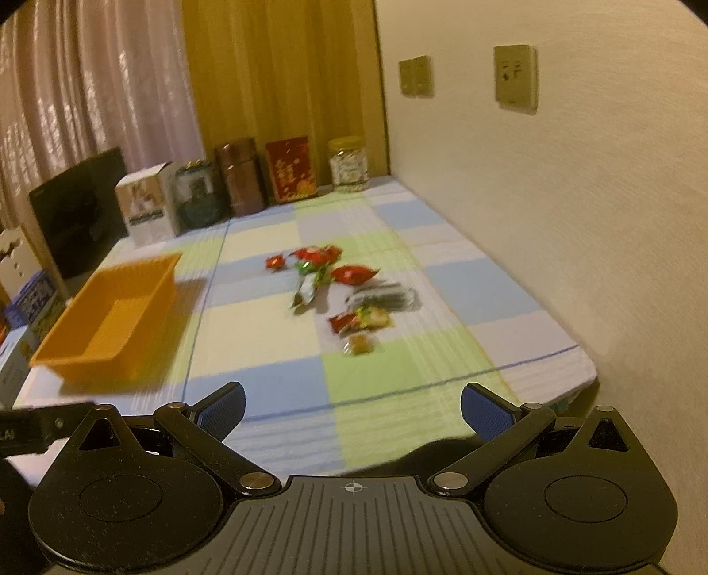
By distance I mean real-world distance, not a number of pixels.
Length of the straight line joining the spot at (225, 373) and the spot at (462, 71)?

approx. 22.4 inches

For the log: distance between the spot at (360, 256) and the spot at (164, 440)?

approx. 19.9 inches

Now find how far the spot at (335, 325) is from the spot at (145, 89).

approx. 68.0 inches

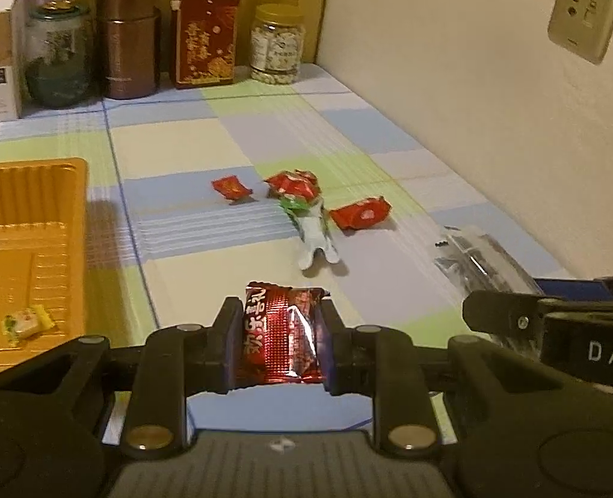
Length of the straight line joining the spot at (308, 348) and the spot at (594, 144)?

approx. 18.8 inches

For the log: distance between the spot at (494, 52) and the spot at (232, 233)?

approx. 16.7 inches

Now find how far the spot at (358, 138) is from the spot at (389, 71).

approx. 6.2 inches

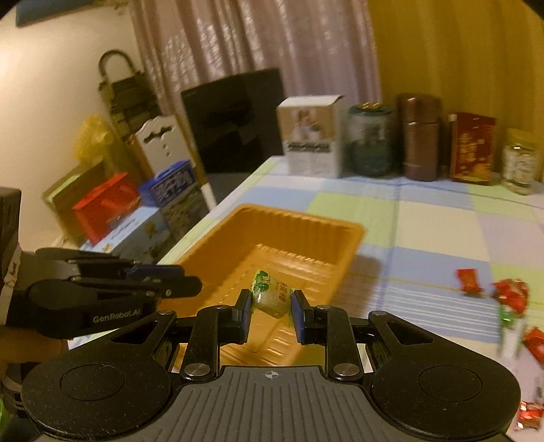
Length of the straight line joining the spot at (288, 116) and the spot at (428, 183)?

approx. 14.2 inches

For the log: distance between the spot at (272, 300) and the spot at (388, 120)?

approx. 20.6 inches

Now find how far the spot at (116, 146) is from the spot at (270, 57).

approx. 51.3 inches

